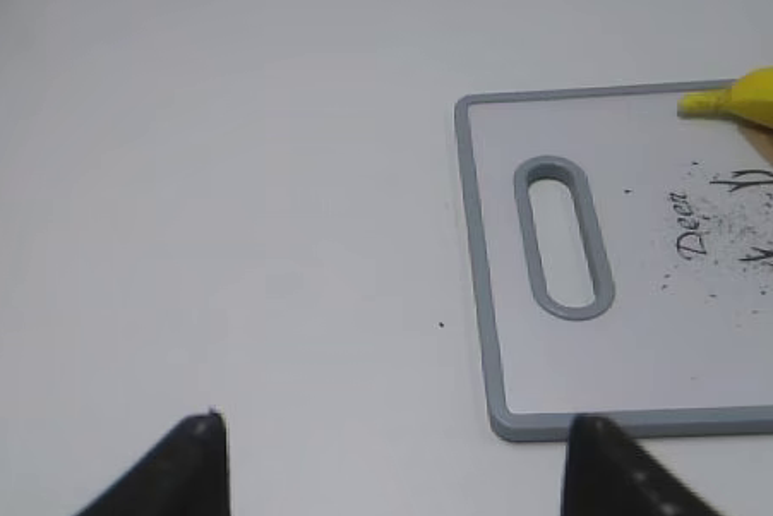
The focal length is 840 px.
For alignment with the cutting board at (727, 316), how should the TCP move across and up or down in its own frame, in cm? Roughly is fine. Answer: 16 centimetres right and 9 centimetres down
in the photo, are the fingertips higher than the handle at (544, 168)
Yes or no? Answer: No
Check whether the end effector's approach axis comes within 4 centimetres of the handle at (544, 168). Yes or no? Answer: No
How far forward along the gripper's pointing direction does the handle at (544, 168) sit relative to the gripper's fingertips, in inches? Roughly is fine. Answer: 14 inches
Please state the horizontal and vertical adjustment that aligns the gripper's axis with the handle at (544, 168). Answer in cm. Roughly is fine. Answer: 9 centimetres right and 4 centimetres down
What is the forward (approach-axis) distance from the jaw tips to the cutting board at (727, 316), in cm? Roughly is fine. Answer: 26 centimetres
